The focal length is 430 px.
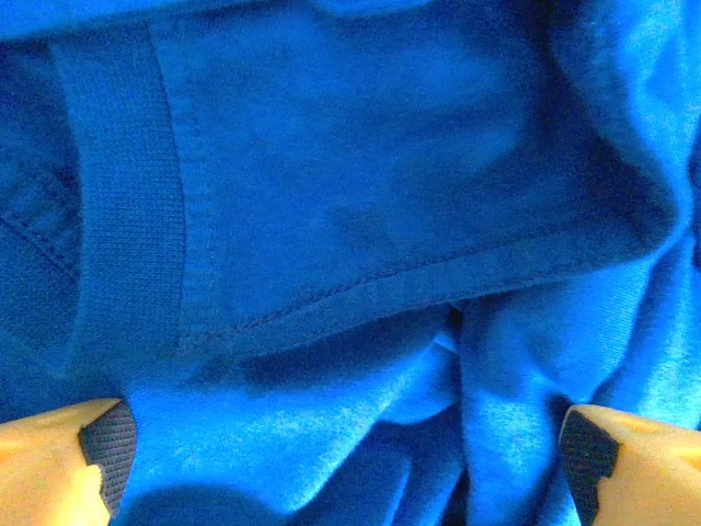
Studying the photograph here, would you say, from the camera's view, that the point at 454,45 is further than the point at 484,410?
No

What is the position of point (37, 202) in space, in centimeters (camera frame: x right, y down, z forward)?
(-6.1, -1.3, 8.5)

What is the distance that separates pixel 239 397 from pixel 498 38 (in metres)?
0.103

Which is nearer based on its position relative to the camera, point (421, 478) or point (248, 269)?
point (248, 269)

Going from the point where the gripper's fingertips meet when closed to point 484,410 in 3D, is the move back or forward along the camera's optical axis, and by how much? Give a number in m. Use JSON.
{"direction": "forward", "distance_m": 0.024}

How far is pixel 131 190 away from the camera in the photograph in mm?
86

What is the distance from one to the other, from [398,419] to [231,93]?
99 millimetres

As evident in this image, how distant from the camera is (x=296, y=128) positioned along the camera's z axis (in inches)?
3.63

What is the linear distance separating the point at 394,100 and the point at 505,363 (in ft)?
0.235

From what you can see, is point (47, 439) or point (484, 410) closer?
point (47, 439)

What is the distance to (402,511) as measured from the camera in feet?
0.423

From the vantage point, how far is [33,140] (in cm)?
8.3

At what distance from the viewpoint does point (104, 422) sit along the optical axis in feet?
0.276

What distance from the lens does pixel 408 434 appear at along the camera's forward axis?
0.433 ft

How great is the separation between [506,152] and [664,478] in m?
0.072

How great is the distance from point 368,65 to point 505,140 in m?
0.038

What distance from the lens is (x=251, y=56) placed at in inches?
3.44

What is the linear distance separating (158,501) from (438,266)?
3.71 inches

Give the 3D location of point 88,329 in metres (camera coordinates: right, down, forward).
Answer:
(-0.052, 0.013, 0.087)

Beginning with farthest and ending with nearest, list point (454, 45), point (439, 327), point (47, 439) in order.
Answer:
point (439, 327)
point (454, 45)
point (47, 439)

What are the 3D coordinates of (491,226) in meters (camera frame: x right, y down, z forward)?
(0.035, -0.010, 0.103)

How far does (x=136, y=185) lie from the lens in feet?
0.282

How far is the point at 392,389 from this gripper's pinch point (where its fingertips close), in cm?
2.5

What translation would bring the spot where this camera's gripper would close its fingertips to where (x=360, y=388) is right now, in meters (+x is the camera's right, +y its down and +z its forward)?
(0.004, -0.003, 0.018)

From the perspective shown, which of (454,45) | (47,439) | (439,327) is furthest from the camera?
(439,327)

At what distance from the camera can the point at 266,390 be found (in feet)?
0.349

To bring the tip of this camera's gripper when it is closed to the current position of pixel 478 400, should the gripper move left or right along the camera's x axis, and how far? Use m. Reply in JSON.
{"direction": "right", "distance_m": 0.036}
